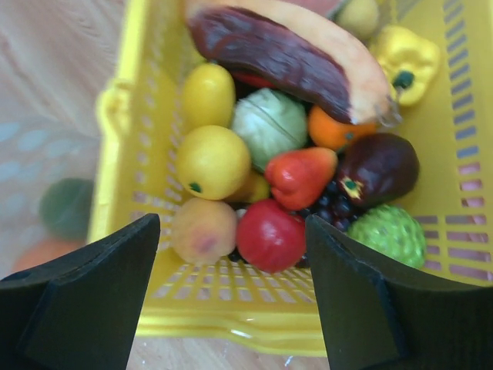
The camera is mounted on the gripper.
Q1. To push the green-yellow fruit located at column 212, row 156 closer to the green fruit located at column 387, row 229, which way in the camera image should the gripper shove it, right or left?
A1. right

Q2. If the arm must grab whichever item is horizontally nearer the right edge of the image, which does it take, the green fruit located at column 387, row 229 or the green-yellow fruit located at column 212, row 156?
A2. the green fruit

